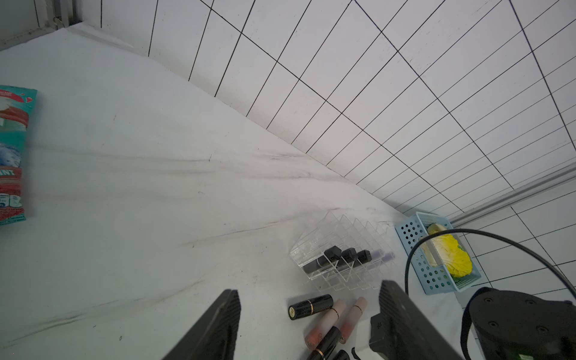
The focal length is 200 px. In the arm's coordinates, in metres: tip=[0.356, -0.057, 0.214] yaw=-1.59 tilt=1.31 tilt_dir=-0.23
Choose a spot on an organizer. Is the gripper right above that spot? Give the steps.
Organizer: pixel (343, 233)
Going straight down, the gripper lands at: (181, 345)
Error right in the image ≈ 0.272 m
Error up in the image ≈ 0.211 m
Image right, in the arm's axes = (cos(yaw), sin(yaw)) = (cos(-1.59), sin(-1.59)) = (-0.019, -1.000)
Image up, in the arm's axes = (-sin(yaw), cos(yaw)) = (1.000, -0.019)
Move = error right × image right + error up × image up = 0.272 × (-0.019, -1.000) + 0.211 × (1.000, -0.019) = (0.206, -0.276) m
Goal = tip + move = (0.356, -0.057) + (0.206, -0.276) = (0.562, -0.333) m
Distance to move = √(0.206² + (-0.276)²) = 0.344 m
Lined up (within 0.02 m)? 0.344 ≥ 0.02, so no
